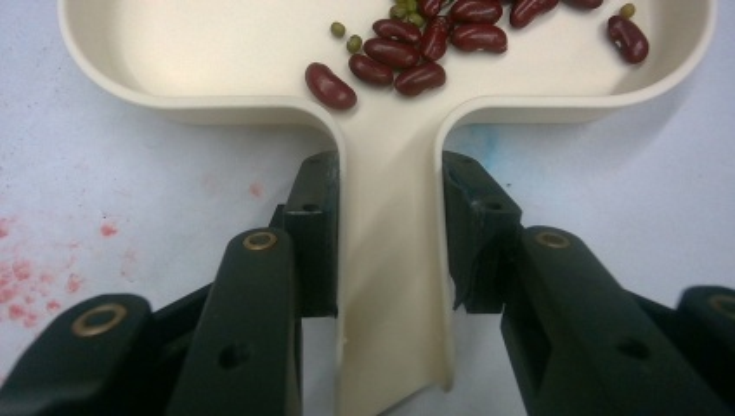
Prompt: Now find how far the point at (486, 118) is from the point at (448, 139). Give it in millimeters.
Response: Roughly 12 millimeters.

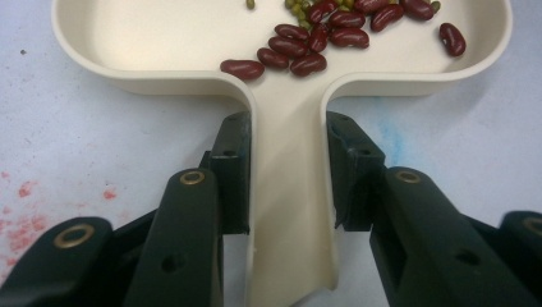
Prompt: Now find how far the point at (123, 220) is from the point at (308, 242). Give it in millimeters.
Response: Roughly 72 millimeters.

